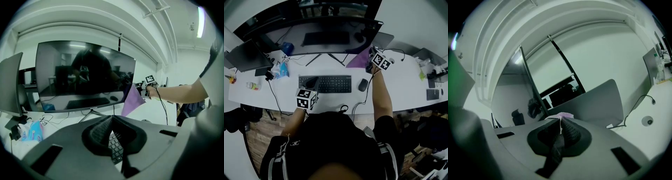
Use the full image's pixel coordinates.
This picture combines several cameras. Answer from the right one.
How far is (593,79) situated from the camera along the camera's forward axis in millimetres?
459

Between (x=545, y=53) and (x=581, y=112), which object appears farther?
(x=545, y=53)

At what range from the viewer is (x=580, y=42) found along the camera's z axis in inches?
18.59

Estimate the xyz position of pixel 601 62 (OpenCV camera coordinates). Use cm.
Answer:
(40.7, -28.0, 42.7)

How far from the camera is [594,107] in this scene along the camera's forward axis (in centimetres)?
20.0

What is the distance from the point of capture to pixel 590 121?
0.205 meters

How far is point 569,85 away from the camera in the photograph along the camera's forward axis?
523 millimetres

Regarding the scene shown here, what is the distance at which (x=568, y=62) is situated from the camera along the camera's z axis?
520mm

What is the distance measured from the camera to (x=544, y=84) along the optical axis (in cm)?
59.7

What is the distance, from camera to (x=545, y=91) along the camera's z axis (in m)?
0.588

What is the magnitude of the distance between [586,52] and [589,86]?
35.8 centimetres

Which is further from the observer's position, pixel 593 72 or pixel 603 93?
pixel 593 72

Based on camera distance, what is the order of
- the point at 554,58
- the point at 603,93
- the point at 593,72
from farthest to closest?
the point at 554,58, the point at 593,72, the point at 603,93

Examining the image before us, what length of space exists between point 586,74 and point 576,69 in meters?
0.108

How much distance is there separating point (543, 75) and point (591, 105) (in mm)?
575

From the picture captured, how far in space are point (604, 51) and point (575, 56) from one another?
1.103ft

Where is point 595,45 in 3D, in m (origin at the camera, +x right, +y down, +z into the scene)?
(0.384, -0.503, 0.429)
